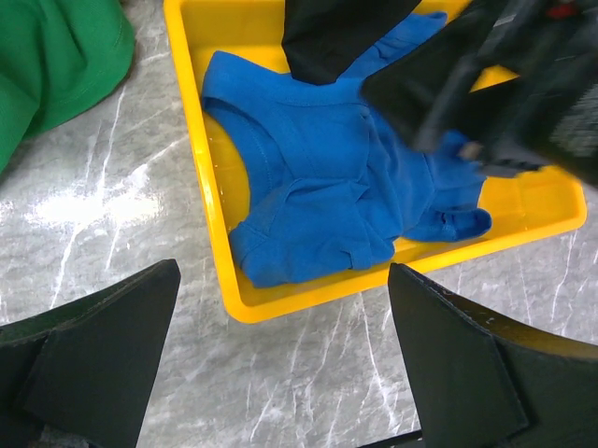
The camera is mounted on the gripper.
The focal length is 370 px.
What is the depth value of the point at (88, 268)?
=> 28.2cm
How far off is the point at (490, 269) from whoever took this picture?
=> 40.3cm
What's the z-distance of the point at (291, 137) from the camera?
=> 31.7cm
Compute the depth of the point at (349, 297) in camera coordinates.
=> 34.8cm
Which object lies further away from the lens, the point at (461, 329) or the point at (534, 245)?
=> the point at (534, 245)
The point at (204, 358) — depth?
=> 30.3cm
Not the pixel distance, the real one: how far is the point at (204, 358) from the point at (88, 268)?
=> 11.7cm
